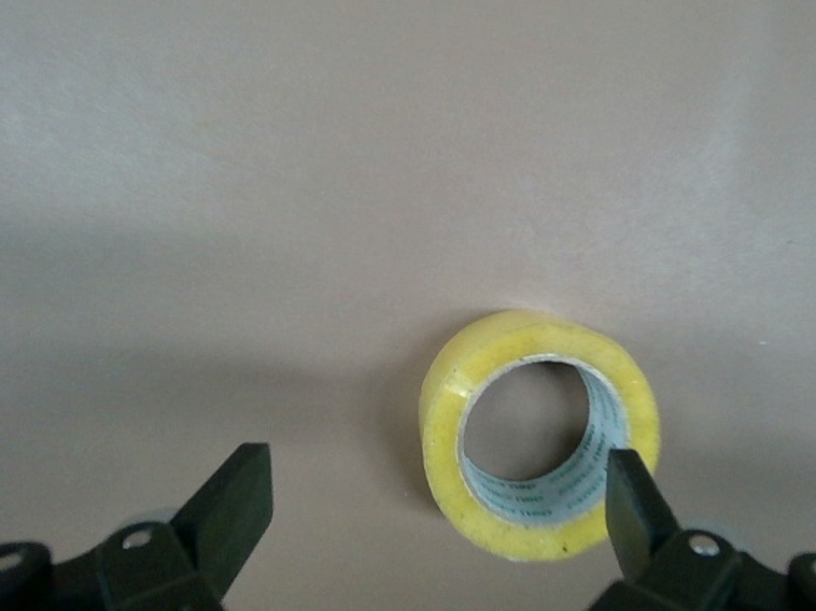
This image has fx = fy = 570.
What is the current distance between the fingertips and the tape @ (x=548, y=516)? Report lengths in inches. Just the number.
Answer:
5.1
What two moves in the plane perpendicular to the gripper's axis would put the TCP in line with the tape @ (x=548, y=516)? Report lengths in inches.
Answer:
right: 1.8, then down: 2.7
